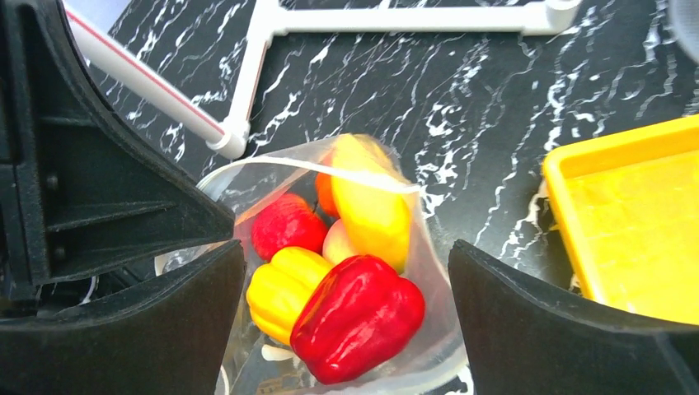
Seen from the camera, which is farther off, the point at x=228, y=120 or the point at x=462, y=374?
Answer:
point at x=228, y=120
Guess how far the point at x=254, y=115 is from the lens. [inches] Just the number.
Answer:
18.7
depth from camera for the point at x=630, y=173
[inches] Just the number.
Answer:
13.6
